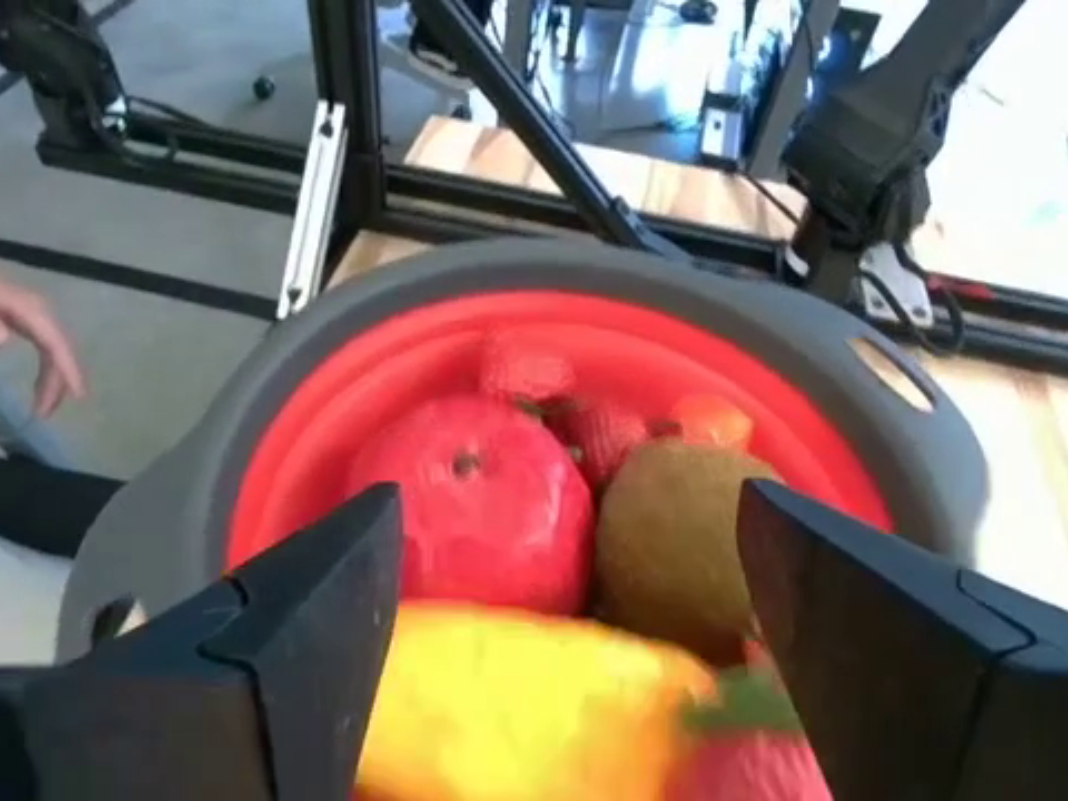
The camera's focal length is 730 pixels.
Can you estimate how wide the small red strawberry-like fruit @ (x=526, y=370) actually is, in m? It measures about 0.032m.
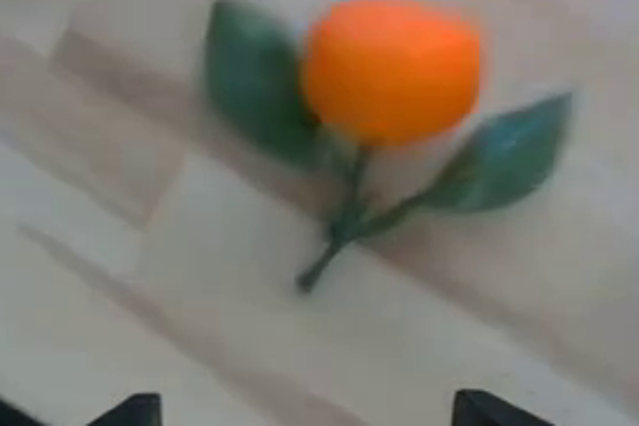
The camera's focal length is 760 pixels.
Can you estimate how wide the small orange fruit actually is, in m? It measures about 0.041m.
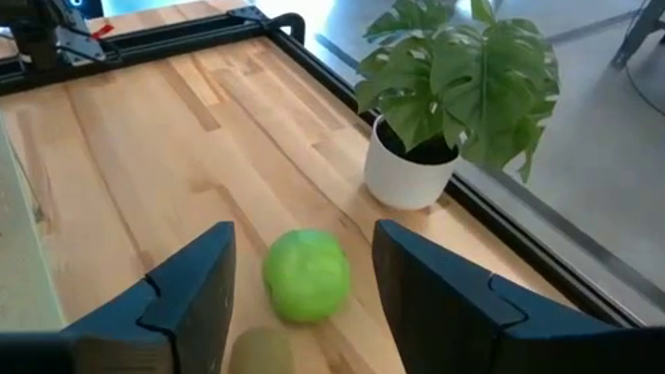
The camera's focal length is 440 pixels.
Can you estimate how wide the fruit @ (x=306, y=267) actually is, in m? It measures about 0.072m.
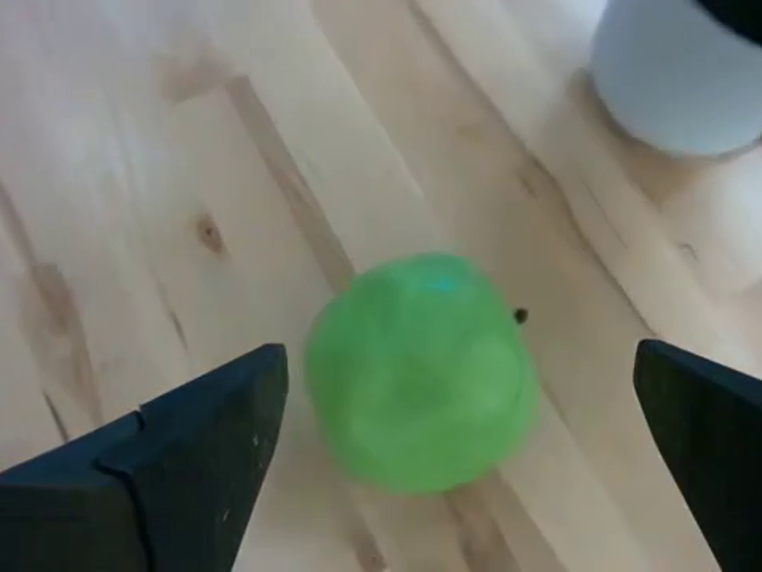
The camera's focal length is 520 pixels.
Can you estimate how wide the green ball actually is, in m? It measures about 0.066m.
